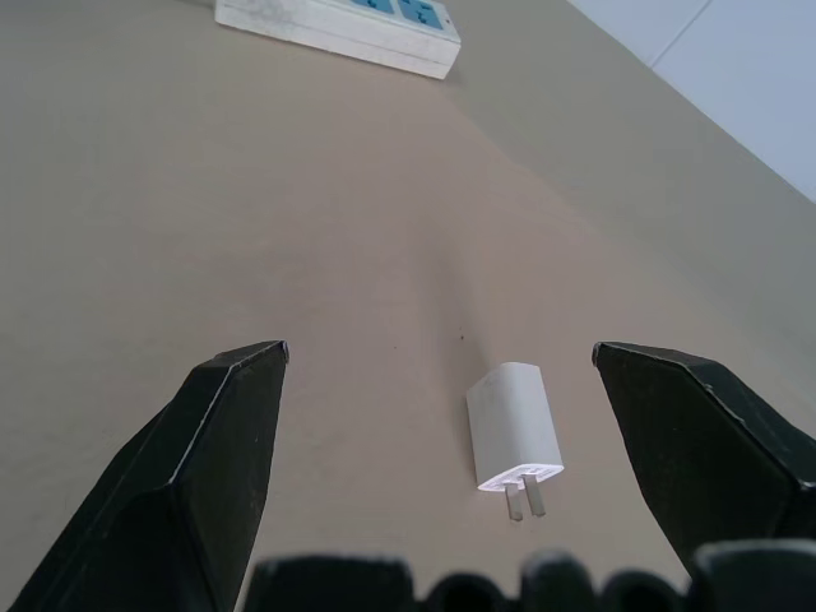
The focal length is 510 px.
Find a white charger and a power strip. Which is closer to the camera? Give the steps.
White charger: pixel (517, 453), depth ≈ 21.0 cm
Power strip: pixel (406, 35), depth ≈ 37.3 cm
Depths: 21.0 < 37.3
Answer: white charger
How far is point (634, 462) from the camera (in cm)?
8.9
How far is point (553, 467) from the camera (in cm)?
21.2
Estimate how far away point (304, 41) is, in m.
0.36
